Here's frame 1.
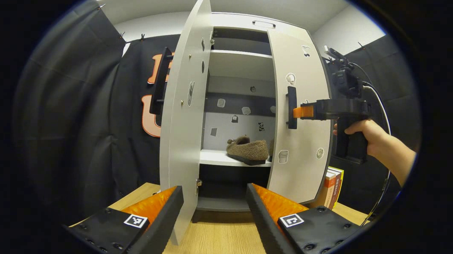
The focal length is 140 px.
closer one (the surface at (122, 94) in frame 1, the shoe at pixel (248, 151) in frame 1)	the shoe at pixel (248, 151) in frame 1
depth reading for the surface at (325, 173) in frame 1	433 mm
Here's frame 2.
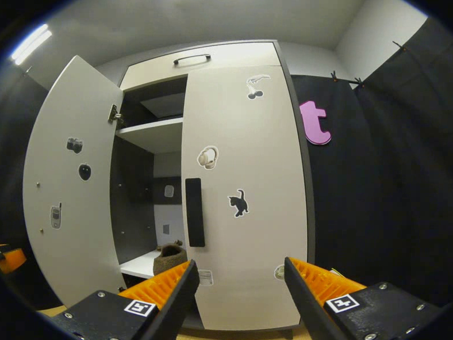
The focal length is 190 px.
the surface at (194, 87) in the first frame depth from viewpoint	279 mm
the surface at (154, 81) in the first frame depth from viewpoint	824 mm
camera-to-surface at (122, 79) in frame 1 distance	711 mm
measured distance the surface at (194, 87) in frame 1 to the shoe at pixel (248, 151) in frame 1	276 mm
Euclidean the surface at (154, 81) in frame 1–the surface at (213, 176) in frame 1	847 mm
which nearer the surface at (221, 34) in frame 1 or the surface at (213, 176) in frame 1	the surface at (221, 34) in frame 1
